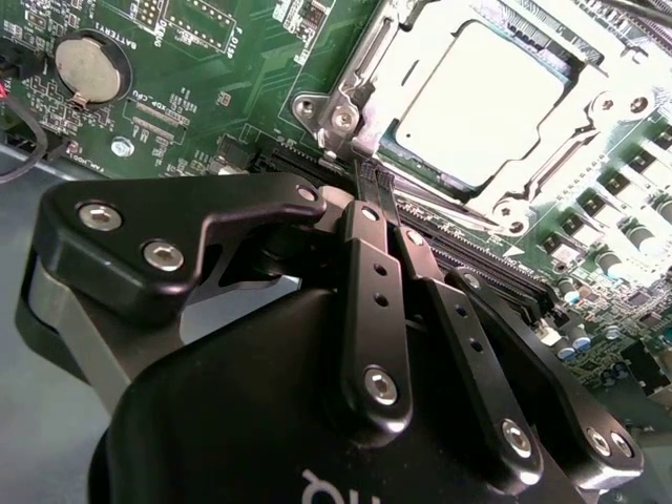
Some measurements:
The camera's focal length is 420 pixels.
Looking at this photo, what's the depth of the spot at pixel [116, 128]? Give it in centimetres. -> Approximately 14.8 centimetres.
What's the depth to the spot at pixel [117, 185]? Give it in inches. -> It's roughly 3.2 inches from the lens.
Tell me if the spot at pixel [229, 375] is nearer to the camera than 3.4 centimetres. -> No
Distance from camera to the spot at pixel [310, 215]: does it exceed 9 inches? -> No
